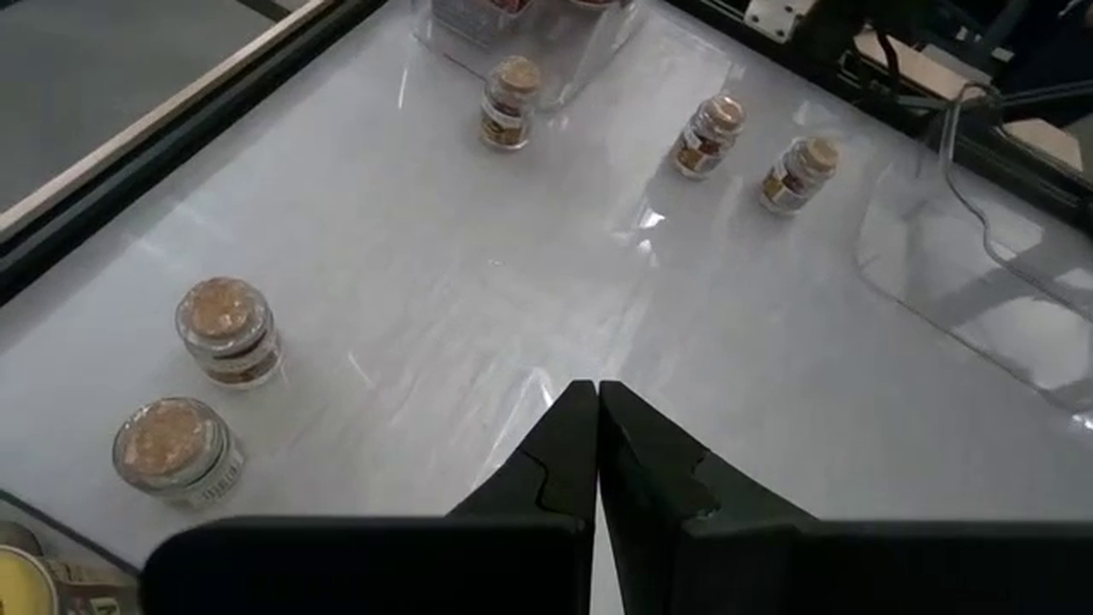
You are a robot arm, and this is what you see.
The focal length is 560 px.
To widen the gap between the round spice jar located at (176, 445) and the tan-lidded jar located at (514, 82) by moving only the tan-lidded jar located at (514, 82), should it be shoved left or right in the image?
right
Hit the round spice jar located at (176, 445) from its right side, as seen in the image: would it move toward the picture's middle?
no
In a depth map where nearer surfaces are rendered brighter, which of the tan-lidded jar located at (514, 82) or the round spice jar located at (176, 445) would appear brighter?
the round spice jar
